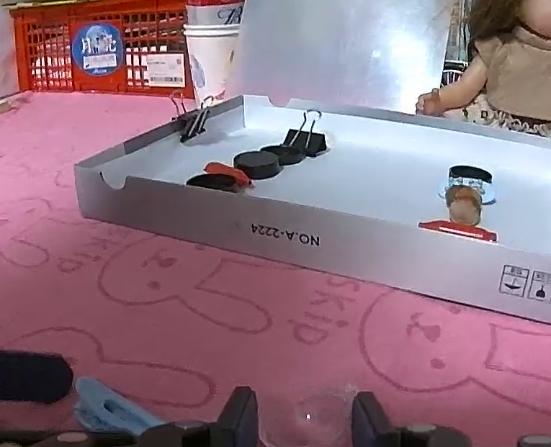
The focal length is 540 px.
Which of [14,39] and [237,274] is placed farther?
[14,39]

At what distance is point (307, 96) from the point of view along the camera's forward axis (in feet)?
1.806

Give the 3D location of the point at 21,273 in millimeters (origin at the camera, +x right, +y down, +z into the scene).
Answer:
(-141, 25, 274)

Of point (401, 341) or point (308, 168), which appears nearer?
point (401, 341)

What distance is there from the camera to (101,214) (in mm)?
326

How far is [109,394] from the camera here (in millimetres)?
175

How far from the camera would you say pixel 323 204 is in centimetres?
34.9

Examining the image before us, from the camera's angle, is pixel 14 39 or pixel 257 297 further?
pixel 14 39

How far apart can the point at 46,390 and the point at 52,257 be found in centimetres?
12.7

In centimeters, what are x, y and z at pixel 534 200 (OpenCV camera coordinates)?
(18.8, -2.0, 36.1)

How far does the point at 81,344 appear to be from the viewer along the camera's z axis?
0.721 ft

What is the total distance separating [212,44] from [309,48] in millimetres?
108

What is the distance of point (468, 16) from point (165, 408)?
1.549 ft

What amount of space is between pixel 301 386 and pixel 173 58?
1.840 ft

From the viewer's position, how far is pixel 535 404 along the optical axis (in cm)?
18.4

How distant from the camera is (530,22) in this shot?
41.9 centimetres

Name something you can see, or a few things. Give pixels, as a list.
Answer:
- small clear plastic cup (302, 426)

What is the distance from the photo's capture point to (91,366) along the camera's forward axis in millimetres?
207
